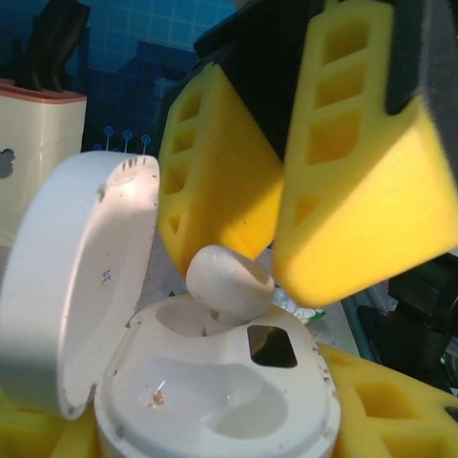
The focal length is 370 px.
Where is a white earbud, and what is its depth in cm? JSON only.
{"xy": [227, 281], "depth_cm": 7.6}
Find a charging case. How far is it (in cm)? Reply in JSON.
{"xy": [222, 411], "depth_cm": 5.5}
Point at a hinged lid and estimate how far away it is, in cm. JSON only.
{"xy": [71, 287], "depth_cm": 4.1}
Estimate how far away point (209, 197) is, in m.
0.10
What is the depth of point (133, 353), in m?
0.06
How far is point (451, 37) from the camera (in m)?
0.07
